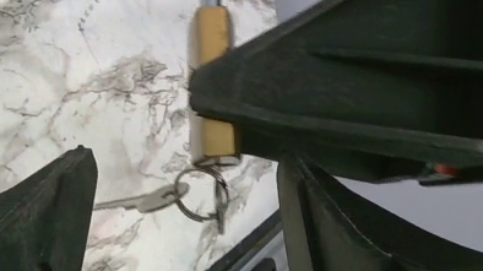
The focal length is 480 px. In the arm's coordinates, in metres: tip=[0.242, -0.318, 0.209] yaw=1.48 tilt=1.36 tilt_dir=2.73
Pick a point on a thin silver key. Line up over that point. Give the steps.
Thin silver key: at (161, 199)
Where the gripper would land: (185, 162)
Offset right in the picture ~ 0.221 m, after correcting for the viewing angle (in raw pixels, the point is left of the landing spot)
Offset up in the picture ~ 0.022 m, after correcting for the viewing angle (in raw pixels, the point is below the landing spot)
Picture right, in the arm's axes = (cos(yaw), sin(yaw)) = (cos(1.48), sin(1.48)) = (0.091, 0.996)
Picture up, in the arm's axes = (-sin(yaw), cos(yaw)) = (-0.996, 0.091)
Move = offset right * picture right + offset up * picture up = 0.221 * (0.091, 0.996) + 0.022 * (-0.996, 0.091) = (-0.002, 0.222) m
Goal = tip + move = (0.242, -0.318) + (-0.002, 0.222) = (0.240, -0.096) m
Distance to move = sqrt((-0.002)**2 + 0.222**2) = 0.222 m
Lined up already (within 0.02 m)? 0.222 >= 0.02, so no
